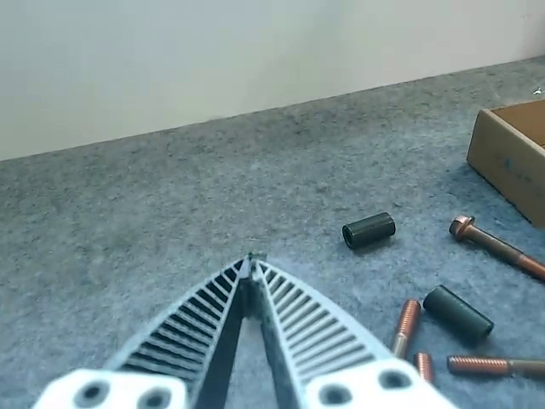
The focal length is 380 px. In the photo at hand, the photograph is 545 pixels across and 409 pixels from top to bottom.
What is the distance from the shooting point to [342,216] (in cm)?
30.7

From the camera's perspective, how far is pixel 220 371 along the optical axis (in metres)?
0.095

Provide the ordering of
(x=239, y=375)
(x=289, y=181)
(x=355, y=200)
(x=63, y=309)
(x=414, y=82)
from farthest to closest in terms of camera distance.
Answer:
(x=414, y=82)
(x=289, y=181)
(x=355, y=200)
(x=63, y=309)
(x=239, y=375)

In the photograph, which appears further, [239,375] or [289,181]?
[289,181]

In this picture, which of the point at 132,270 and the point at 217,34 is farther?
the point at 217,34

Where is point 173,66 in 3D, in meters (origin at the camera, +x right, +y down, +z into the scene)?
(-0.108, -0.150, 0.420)

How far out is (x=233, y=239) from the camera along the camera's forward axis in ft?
0.986

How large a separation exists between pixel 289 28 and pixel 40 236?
32.2cm

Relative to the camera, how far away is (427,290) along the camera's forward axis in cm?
24.6

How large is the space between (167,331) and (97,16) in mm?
383

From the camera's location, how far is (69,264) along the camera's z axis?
0.298 metres

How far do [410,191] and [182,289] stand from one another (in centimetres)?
19.9

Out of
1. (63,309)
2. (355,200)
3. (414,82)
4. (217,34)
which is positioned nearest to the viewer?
(63,309)

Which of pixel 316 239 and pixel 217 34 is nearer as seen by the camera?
pixel 316 239

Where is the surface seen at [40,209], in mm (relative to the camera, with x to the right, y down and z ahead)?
(-215, 5, 357)

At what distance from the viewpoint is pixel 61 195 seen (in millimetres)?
372

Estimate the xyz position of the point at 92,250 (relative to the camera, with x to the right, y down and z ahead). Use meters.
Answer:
(-0.144, 0.037, 0.307)

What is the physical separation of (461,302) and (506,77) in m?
0.370

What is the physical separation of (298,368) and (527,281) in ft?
0.727

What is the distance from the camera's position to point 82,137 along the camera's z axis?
0.444 metres

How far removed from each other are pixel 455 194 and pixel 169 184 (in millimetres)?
254

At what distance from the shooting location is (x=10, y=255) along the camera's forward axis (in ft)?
1.028

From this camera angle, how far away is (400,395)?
0.071m
